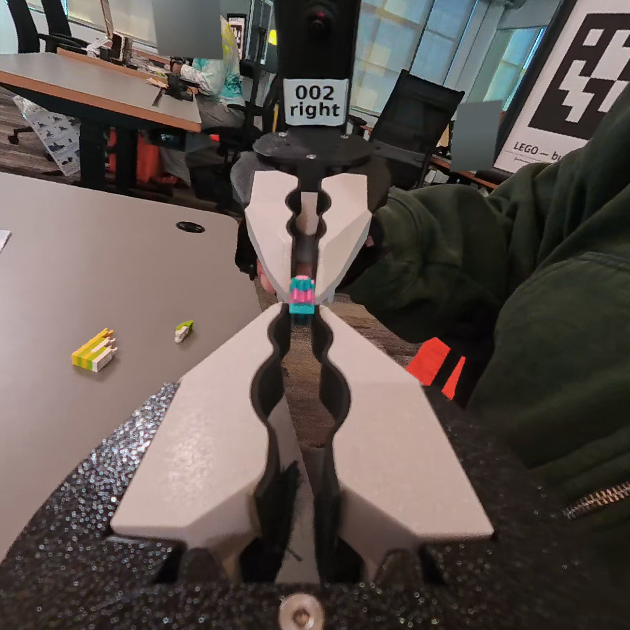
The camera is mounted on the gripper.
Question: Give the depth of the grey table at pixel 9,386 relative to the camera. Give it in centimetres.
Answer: about 20.3 centimetres

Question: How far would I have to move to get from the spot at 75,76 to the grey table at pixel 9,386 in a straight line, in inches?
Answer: about 73.7 inches

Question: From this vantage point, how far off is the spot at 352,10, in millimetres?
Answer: about 216 millimetres

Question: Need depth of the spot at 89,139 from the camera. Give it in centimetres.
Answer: about 145.5 centimetres

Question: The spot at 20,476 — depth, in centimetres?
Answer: about 16.3 centimetres

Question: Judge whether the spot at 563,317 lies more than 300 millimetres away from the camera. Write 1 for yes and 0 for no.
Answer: 0

